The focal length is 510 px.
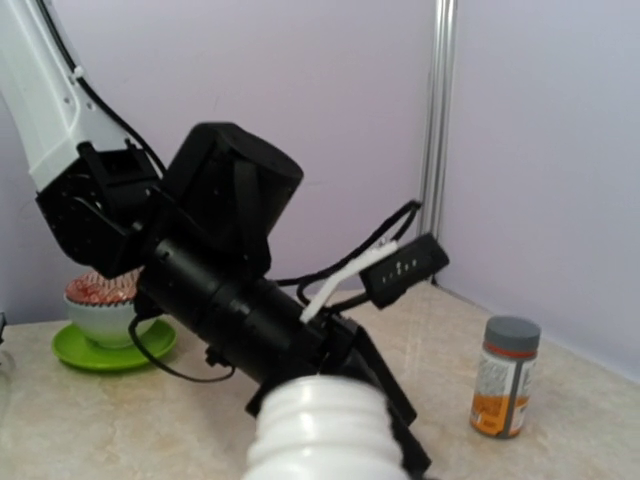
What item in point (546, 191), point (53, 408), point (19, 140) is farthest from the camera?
point (546, 191)

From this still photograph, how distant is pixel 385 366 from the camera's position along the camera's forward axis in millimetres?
354

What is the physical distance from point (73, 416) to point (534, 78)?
758 mm

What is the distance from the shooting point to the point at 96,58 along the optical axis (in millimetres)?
654

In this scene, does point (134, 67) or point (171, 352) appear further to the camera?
point (134, 67)

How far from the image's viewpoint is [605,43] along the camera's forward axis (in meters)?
0.607

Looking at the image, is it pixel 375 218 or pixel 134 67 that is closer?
pixel 134 67

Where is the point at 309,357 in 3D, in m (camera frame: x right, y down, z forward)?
(-0.003, 0.063, 0.269)

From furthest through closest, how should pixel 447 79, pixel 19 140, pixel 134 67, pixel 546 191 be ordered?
pixel 447 79 → pixel 546 191 → pixel 134 67 → pixel 19 140

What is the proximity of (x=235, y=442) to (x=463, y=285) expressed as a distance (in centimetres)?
59.2

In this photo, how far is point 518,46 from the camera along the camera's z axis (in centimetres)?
74.9

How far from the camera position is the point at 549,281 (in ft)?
2.389

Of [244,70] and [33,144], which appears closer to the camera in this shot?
[33,144]

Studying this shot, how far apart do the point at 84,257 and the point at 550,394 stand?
0.501 meters

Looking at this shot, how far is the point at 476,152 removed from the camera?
86.0cm

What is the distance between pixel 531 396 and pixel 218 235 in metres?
0.423

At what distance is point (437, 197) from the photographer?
0.952m

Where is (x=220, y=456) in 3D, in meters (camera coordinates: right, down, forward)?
(-0.081, 0.185, 0.413)

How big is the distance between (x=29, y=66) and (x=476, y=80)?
73.3cm

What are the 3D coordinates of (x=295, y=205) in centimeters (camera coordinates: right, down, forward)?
(-3.2, -5.8, 84.9)

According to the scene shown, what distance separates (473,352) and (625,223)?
0.867 feet

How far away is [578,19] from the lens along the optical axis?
0.640 meters

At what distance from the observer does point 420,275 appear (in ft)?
0.976
